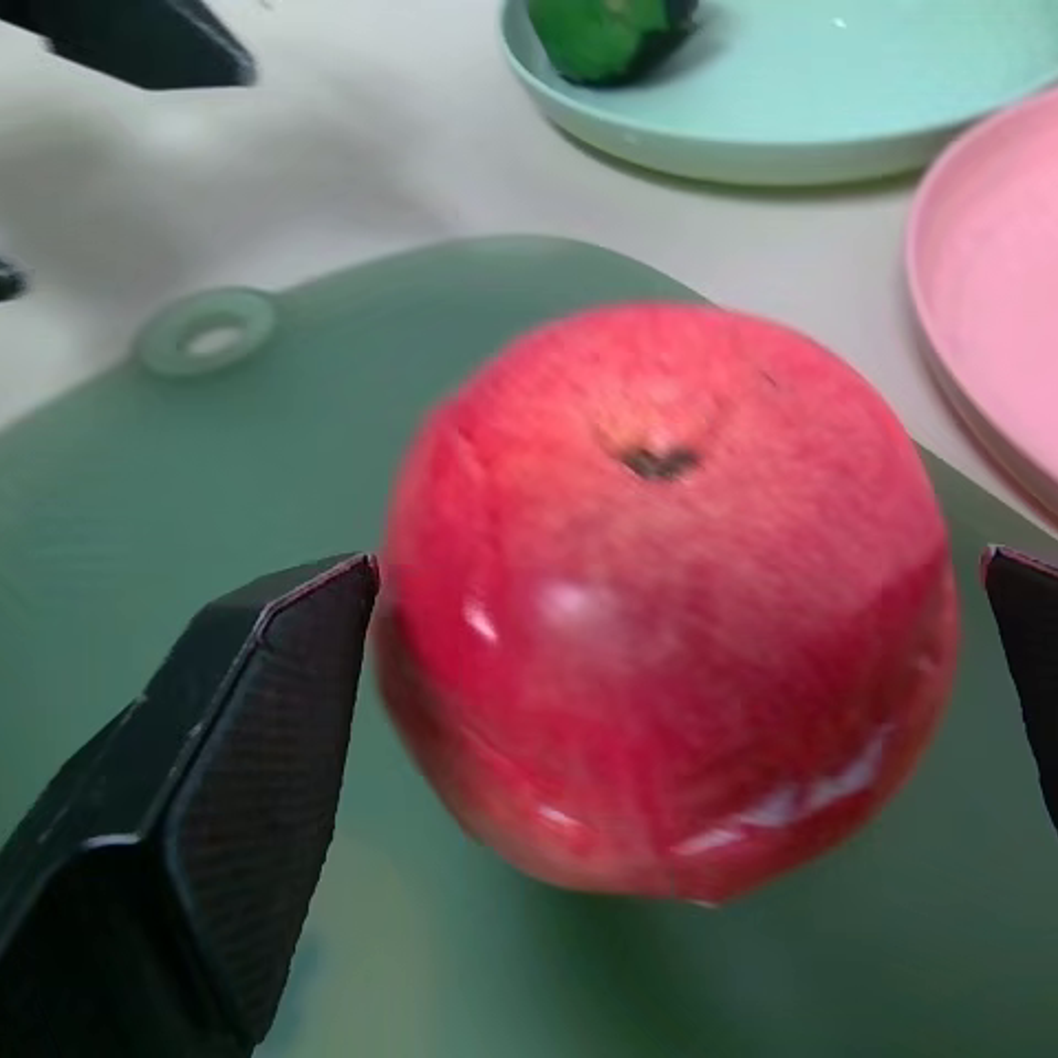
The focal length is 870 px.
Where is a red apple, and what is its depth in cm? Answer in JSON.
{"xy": [666, 640], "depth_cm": 7.7}
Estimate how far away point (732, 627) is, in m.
0.078
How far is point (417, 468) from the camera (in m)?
0.099
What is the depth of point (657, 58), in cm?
29.6
